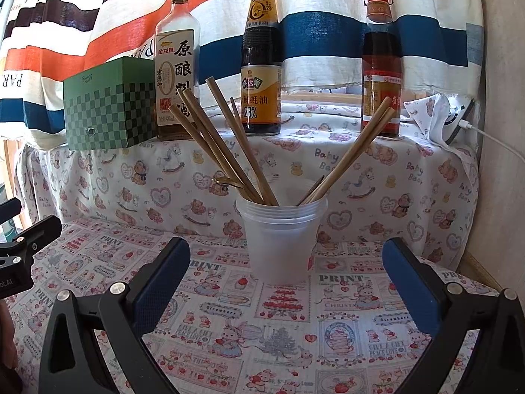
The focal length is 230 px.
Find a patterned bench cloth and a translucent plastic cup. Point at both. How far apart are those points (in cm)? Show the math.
Patterned bench cloth: pixel (338, 338), depth ≈ 16.5 cm
Translucent plastic cup: pixel (281, 235), depth ≈ 21.1 cm
Difference in the image plane ≈ 10.4 cm
Depth difference = 21.1 − 16.5 = 4.6 cm
Total distance = √(difference in the image plane² + depth difference²) = √(10.4² + 4.6²) = 11.4 cm
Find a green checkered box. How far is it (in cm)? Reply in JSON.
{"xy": [109, 99], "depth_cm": 24.4}
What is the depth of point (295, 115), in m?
0.385
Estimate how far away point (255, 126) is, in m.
0.314
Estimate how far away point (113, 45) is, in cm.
30.8
